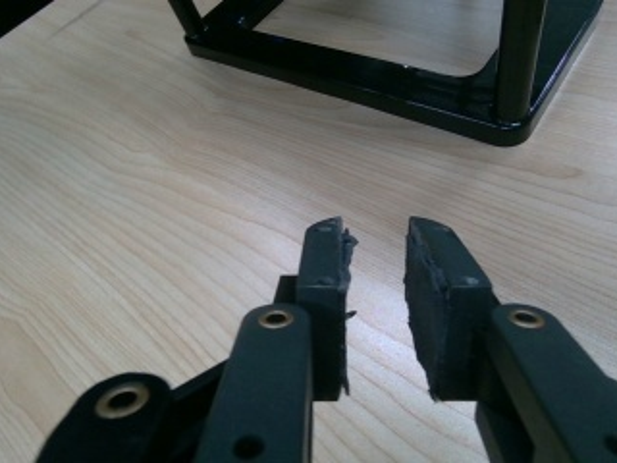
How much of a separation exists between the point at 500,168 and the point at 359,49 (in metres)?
0.140

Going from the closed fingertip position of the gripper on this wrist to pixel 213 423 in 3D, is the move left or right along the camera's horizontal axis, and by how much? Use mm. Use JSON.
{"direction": "left", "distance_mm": 29}

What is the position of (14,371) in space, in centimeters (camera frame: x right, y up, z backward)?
(-14.7, -7.0, -22.2)

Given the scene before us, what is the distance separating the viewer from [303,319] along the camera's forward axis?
7.0 centimetres

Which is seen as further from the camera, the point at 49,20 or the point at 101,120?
the point at 49,20

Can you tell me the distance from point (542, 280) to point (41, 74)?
17.18 inches

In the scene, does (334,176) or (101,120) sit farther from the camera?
(101,120)

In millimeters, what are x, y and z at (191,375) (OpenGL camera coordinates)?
(-52, -64, -191)

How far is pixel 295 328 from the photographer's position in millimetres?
68

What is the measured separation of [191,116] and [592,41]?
25.6cm

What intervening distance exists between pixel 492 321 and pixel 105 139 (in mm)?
309

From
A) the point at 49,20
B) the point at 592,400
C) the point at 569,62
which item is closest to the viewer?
the point at 592,400

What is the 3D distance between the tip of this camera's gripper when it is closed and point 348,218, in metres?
0.102

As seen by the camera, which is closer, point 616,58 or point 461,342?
point 461,342

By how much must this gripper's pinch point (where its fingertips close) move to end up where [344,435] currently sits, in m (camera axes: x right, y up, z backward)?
(-0.004, -0.071, -0.048)

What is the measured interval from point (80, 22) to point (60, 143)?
0.186m

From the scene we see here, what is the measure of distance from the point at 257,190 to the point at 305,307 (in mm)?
172

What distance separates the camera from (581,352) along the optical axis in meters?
0.059

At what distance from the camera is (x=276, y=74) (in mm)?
287

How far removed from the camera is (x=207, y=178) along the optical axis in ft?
0.845

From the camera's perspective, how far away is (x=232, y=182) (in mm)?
250

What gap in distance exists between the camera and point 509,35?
165 mm

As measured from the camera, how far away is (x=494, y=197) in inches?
7.62

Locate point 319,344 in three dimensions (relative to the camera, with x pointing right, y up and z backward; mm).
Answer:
(2, -21, -77)

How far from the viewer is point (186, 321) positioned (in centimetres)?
20.8

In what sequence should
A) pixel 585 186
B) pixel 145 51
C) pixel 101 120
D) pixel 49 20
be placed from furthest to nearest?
pixel 49 20 → pixel 145 51 → pixel 101 120 → pixel 585 186

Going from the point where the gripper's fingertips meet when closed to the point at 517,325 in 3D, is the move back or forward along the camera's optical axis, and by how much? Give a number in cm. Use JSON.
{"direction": "back", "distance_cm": 4.5}
